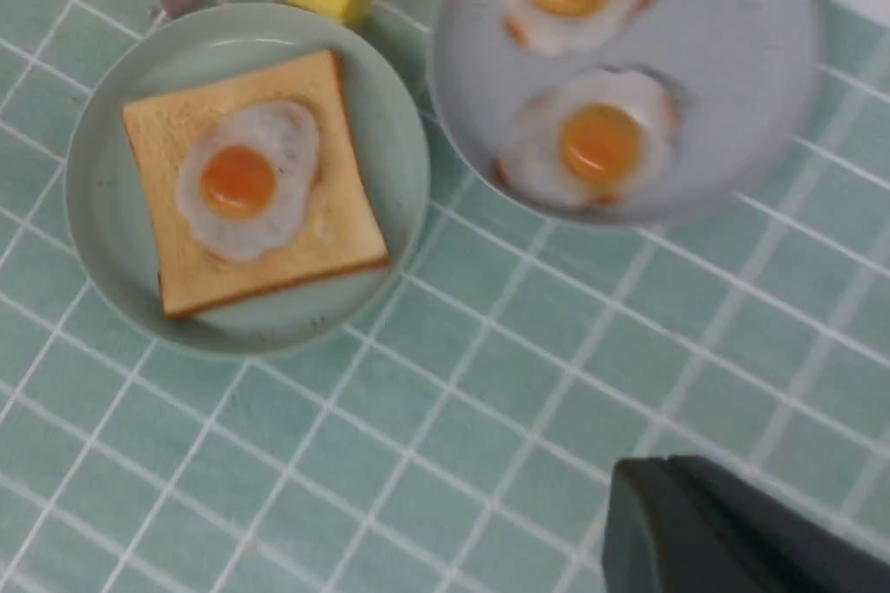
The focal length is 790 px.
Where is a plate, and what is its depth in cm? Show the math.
Position in the image: (230, 40)
Opposite edges: (65, 179), (428, 179)
Size in pixels = 428 - 65 = 363 px
True size: about 18.9 cm
Distance = focal length * true size / size in pixels = 790 * 18.9 / 363 = 41.1 cm
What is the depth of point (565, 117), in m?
0.402
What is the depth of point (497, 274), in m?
0.407
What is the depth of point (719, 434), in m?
0.387
